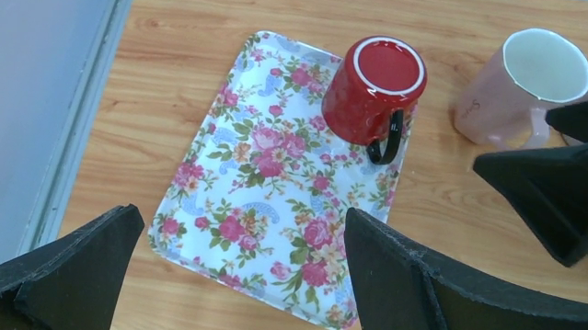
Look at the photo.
Prompt: Could a small leftward step, from the camera's view, help line the gripper up with the red mug?
(A) no (B) yes
Response: A

Prompt: Holding the red mug still, which way must the gripper be shifted, left or right as the camera sees it, to end up at the red mug?
(A) right (B) left
Response: A

